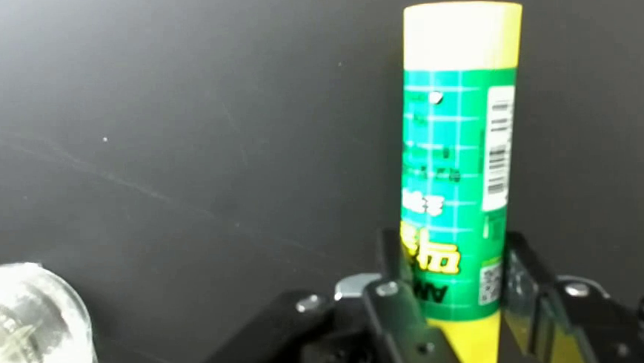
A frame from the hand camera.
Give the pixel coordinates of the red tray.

I can't find the red tray in this picture.

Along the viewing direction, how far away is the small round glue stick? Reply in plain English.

The small round glue stick sits about 14.4 cm away.

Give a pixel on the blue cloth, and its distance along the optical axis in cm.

I can't spot any blue cloth.

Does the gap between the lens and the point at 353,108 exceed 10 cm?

yes

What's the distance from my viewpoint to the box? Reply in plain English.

This photo doesn't show any box.

